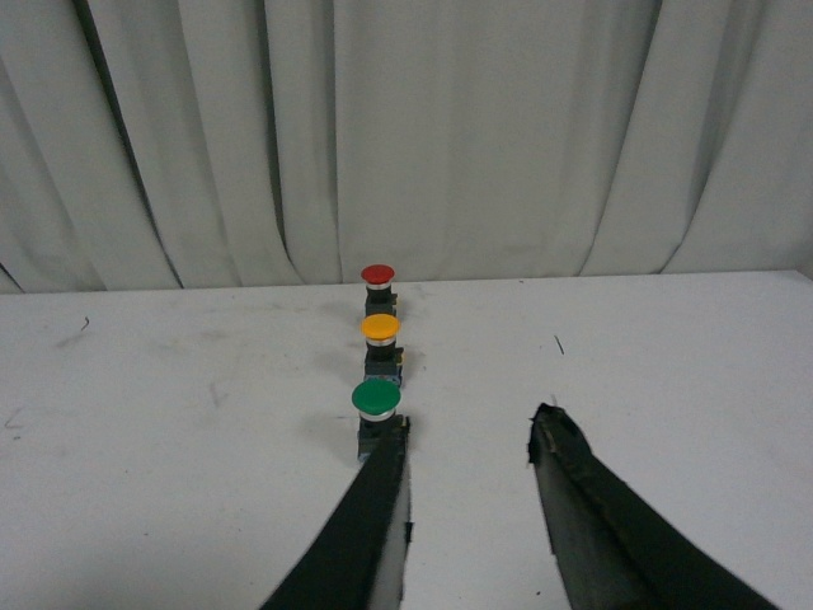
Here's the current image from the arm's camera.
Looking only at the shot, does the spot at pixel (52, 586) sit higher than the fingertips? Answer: No.
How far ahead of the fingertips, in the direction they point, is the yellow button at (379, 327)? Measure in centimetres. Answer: About 33.7 cm.
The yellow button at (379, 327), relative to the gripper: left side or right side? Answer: Left.
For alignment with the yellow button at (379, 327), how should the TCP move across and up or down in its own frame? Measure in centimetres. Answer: Left by 3.7 cm, then down by 18.7 cm.
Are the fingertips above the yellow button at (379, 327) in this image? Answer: No.
